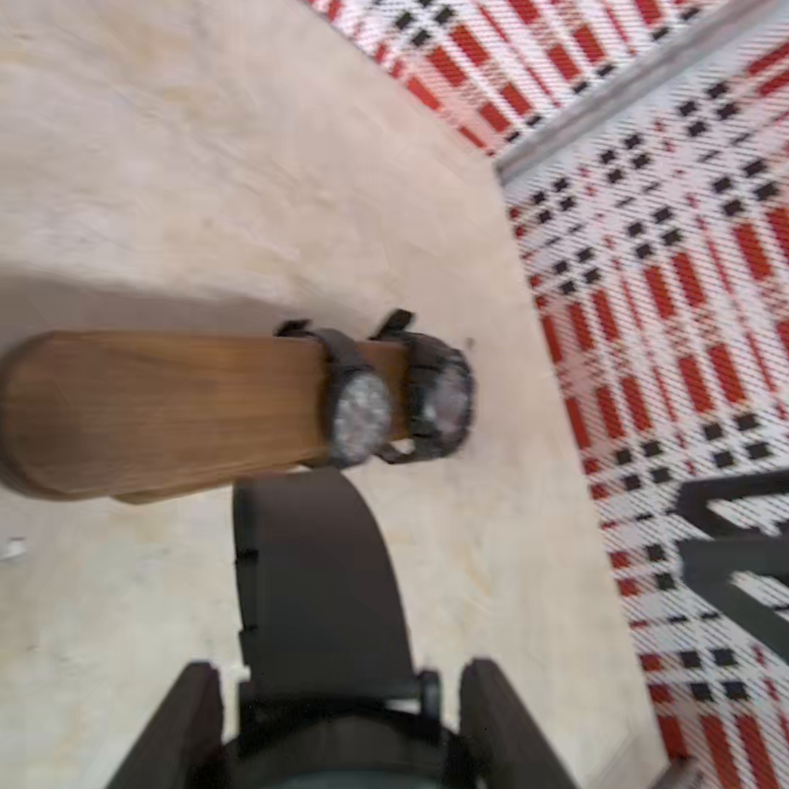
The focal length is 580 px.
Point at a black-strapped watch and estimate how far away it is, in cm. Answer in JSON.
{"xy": [358, 408], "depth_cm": 25.6}
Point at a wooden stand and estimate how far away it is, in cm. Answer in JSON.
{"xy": [131, 416], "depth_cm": 18.2}
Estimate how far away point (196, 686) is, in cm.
8.6
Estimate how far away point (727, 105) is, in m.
0.70
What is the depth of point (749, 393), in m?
0.65
